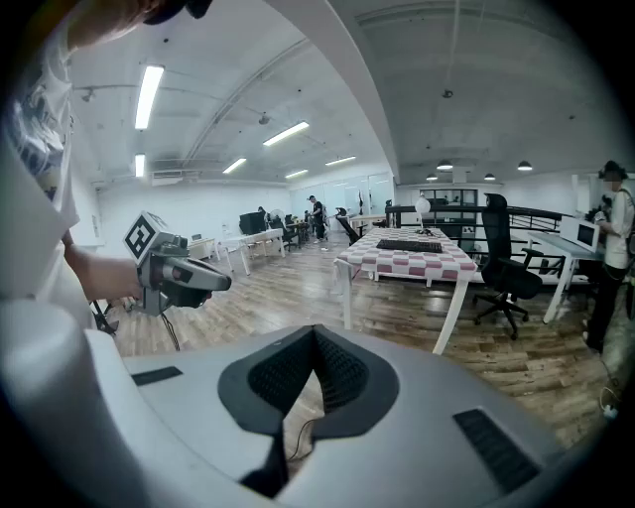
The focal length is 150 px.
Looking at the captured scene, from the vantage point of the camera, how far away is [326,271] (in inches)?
108.36

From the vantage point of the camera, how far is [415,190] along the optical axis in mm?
7024

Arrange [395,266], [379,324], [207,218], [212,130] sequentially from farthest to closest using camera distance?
[207,218]
[212,130]
[379,324]
[395,266]

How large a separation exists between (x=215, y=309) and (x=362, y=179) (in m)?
6.84

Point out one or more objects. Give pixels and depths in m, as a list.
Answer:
- keyboard [409,244]: 0.959 m

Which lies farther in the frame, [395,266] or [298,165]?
[298,165]

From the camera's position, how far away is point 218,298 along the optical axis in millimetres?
2164

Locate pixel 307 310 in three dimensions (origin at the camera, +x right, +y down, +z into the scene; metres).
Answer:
(-0.094, 0.680, 1.711)

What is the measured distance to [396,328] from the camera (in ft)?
4.00

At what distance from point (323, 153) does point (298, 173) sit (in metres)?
1.67

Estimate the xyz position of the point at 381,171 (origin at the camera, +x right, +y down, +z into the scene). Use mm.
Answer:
(2838, -3489, 5637)

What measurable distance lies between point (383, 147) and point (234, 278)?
403.7 cm

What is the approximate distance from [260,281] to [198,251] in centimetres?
381.4

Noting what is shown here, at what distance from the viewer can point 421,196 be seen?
3.751ft

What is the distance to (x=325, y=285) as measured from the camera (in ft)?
7.40

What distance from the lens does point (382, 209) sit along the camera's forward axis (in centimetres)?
610.3

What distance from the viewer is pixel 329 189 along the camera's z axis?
6747mm

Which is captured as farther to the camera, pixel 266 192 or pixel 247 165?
pixel 266 192
